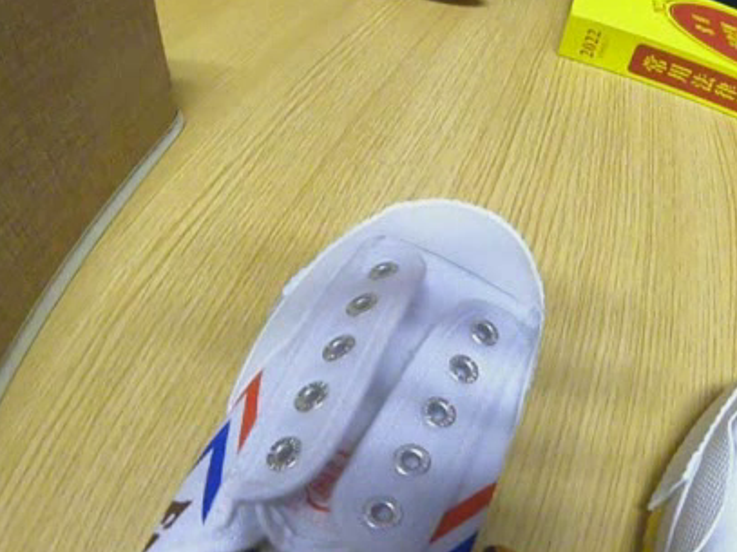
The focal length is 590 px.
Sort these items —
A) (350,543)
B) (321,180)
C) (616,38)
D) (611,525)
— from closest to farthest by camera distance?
(350,543) < (611,525) < (321,180) < (616,38)

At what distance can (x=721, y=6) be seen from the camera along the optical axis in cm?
41.0

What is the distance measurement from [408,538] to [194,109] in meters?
0.291

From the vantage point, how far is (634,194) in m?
0.282

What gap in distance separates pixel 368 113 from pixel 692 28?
10.43 inches

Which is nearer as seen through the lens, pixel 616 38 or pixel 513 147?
pixel 513 147

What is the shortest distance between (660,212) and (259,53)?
272mm

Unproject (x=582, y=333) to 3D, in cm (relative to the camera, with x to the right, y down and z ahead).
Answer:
(8.5, 2.6, 22.5)

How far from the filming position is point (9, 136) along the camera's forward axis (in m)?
0.182

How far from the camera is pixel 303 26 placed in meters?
0.392

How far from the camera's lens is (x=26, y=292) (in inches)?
8.35

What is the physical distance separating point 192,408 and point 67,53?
0.537 feet

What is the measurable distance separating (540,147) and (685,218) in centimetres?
8.8

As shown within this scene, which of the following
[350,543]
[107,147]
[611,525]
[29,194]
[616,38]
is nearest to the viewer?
[350,543]

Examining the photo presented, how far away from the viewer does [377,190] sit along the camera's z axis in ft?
0.909

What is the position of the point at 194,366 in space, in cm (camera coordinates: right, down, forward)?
(-6.6, 3.8, 21.5)

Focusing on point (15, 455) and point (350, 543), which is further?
point (15, 455)

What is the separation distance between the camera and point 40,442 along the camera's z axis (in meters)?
0.192

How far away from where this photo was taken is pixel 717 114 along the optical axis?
13.49 inches

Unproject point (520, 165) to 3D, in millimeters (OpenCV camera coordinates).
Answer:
(77, -66, 292)

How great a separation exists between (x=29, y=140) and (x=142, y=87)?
7.9 cm

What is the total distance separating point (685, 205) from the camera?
278 mm
